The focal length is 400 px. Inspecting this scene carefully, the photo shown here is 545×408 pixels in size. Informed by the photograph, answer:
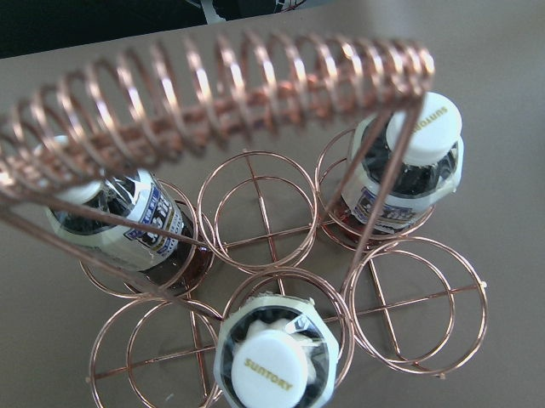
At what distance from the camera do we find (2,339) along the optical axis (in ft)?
1.253

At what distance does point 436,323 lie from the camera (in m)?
0.365

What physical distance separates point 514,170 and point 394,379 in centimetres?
23.6

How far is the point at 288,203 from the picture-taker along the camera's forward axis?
40.4 centimetres

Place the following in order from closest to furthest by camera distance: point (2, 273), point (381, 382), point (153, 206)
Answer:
point (153, 206), point (381, 382), point (2, 273)

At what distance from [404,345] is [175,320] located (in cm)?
21.4

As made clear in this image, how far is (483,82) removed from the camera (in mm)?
423

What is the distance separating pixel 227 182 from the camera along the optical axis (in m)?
0.413

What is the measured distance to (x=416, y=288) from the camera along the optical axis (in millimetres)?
374

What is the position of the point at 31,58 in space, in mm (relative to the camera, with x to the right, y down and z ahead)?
(-287, -177, 470)

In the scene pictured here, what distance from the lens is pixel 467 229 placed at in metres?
0.384

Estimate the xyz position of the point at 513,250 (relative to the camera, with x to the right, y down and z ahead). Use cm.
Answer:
(22.8, 4.2, 37.5)

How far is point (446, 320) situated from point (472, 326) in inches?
0.88

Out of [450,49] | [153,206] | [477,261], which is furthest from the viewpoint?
[450,49]

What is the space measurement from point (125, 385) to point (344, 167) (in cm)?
29.6

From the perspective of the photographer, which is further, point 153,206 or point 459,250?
point 459,250

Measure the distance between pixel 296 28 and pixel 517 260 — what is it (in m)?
0.338

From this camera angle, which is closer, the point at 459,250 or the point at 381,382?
the point at 381,382

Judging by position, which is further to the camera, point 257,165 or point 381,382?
point 257,165

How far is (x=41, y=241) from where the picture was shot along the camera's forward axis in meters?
0.411

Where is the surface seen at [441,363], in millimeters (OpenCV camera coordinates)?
(151, 141, 354)

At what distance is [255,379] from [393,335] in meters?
0.234

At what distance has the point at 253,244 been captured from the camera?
39.6 centimetres
